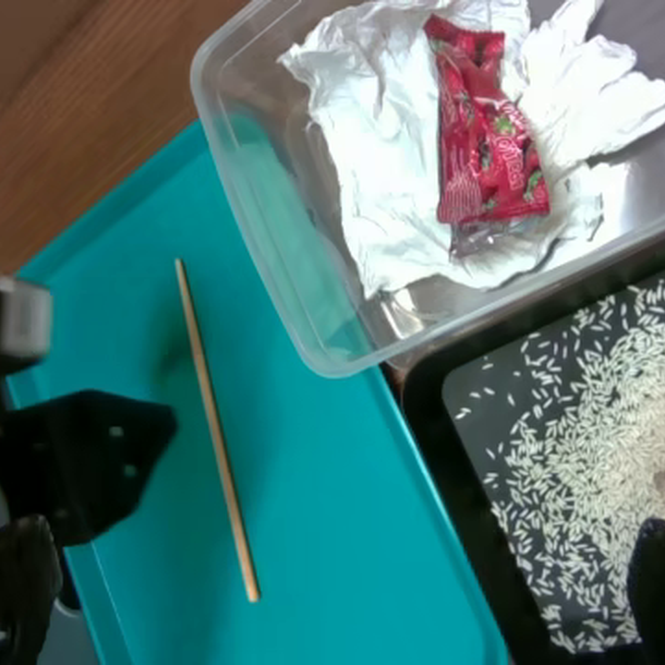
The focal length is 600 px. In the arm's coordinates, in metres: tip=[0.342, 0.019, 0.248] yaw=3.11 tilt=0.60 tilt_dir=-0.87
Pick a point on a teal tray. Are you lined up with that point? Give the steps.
Teal tray: at (368, 582)
Spot straight below the gripper: (535, 398)
Gap right in the picture: about -0.097 m
Gap up in the picture: about -0.117 m
Picture right, in the arm's axes = (cos(yaw), sin(yaw)) = (cos(3.11), sin(3.11)) = (-1.000, 0.032)
Picture up, in the arm's axes = (-sin(yaw), cos(yaw)) = (-0.032, -1.000)
Move = gap right * picture right + gap up * picture up = -0.097 * (-1.000, 0.032) + (-0.117) * (-0.032, -1.000) = (0.101, 0.114) m
Goal = tip + move = (0.342, 0.019) + (0.101, 0.114) = (0.443, 0.133) m
Length of the move = sqrt(0.101^2 + 0.114^2) = 0.152 m
Lined up (within 0.02 m)? 0.152 >= 0.02, so no
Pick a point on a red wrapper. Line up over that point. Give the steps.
Red wrapper: at (490, 167)
Spot straight below the gripper: (535, 398)
Gap right in the picture: about -0.016 m
Gap up in the picture: about 0.116 m
Picture right, in the arm's axes = (cos(yaw), sin(yaw)) = (cos(3.11), sin(3.11)) = (-1.000, 0.032)
Picture up, in the arm's axes = (-sin(yaw), cos(yaw)) = (-0.032, -1.000)
Move = gap right * picture right + gap up * picture up = -0.016 * (-1.000, 0.032) + 0.116 * (-0.032, -1.000) = (0.012, -0.117) m
Goal = tip + move = (0.342, 0.019) + (0.012, -0.117) = (0.354, -0.098) m
Length of the move = sqrt(0.012^2 + (-0.117)^2) = 0.118 m
Already lined up (within 0.02 m)? 0.118 >= 0.02, so no
